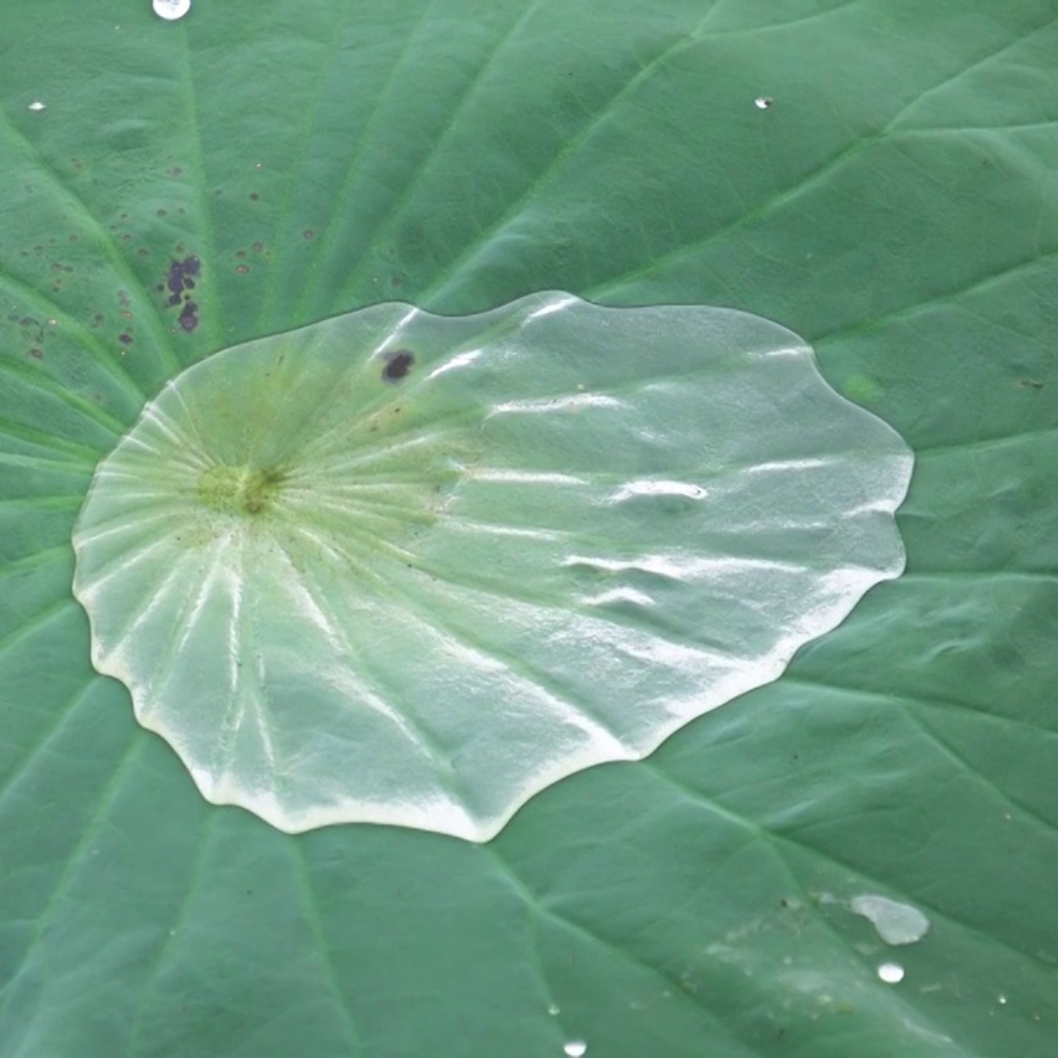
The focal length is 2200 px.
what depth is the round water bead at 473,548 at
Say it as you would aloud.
three hundred thirty millimetres
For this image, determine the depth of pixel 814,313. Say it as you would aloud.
three hundred thirty-seven millimetres
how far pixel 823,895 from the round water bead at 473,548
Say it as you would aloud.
seventy-two millimetres
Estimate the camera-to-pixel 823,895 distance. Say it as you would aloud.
three hundred eight millimetres
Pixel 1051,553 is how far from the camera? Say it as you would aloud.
three hundred twenty-four millimetres
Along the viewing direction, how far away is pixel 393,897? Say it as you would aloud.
three hundred eight millimetres
